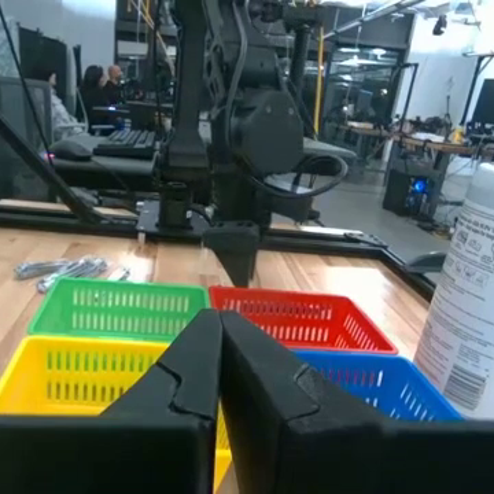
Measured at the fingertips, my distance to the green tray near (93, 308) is 0.359m.
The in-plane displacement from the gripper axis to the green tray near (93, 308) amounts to 0.102m to the left and 0.158m down.
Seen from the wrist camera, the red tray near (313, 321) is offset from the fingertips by 0.127m to the right.
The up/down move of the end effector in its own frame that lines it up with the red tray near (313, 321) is 0.180m down.
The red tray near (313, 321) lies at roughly 0.470m from the camera.
